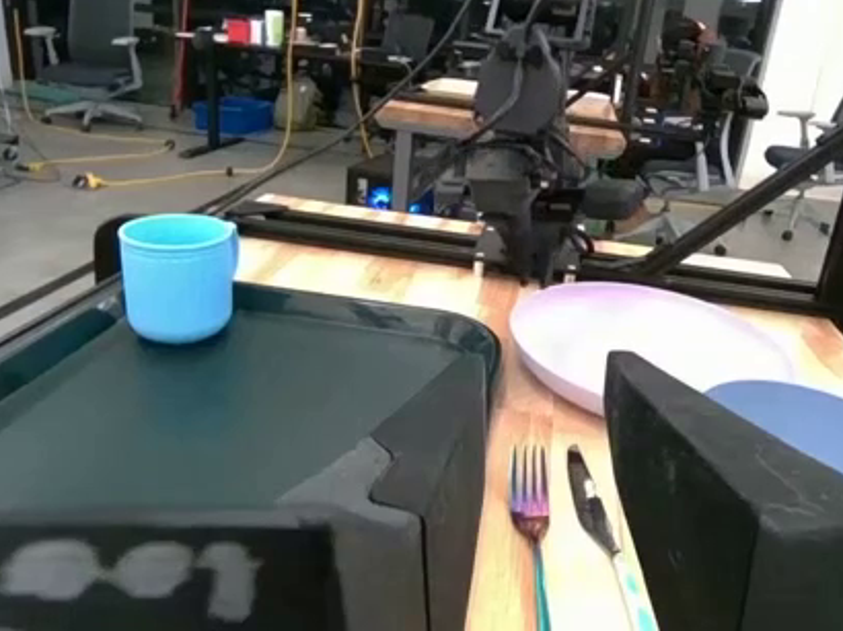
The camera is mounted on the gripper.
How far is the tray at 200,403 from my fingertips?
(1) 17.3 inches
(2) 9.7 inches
(1)

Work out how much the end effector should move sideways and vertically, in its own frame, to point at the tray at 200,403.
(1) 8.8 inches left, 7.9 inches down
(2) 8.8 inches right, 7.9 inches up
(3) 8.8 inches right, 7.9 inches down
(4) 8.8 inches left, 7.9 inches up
(1)

